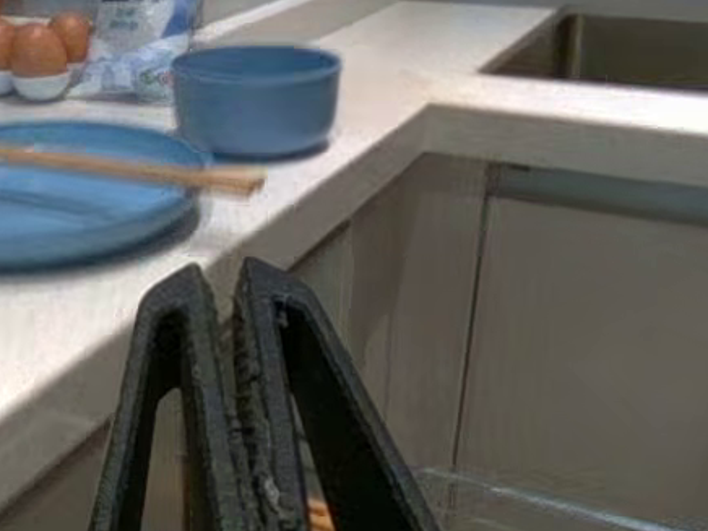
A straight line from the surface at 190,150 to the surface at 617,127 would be 32.0 centimeters long.
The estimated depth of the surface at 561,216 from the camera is 85.1 centimeters.
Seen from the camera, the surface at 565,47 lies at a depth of 127.5 centimeters.
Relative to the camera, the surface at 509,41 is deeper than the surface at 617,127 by 28.4 centimeters.
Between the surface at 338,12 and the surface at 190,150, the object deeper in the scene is the surface at 338,12.
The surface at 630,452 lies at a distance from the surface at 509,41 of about 40.9 centimeters.
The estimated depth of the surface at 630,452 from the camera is 90.6 centimeters.
